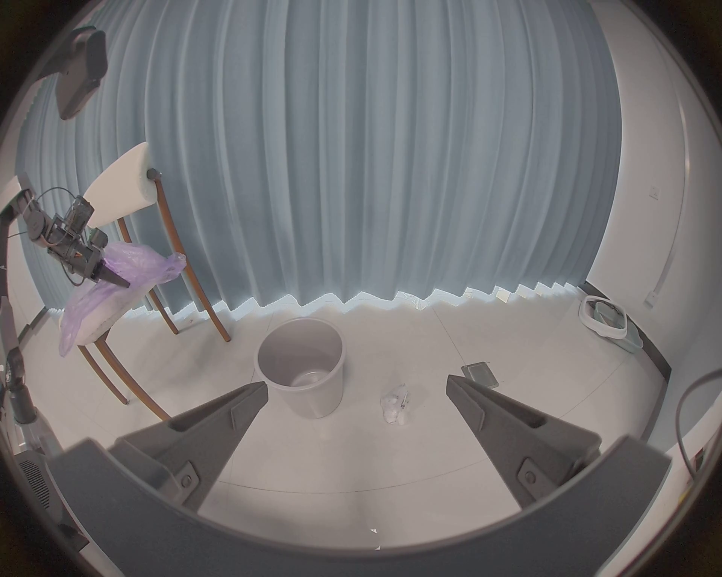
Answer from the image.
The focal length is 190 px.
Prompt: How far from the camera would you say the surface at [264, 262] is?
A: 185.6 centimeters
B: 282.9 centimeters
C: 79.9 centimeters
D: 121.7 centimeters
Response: C

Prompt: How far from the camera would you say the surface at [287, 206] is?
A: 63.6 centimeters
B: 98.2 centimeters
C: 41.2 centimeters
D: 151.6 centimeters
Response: A

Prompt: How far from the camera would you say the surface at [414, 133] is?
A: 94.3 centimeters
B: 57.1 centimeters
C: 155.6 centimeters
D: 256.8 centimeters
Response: B

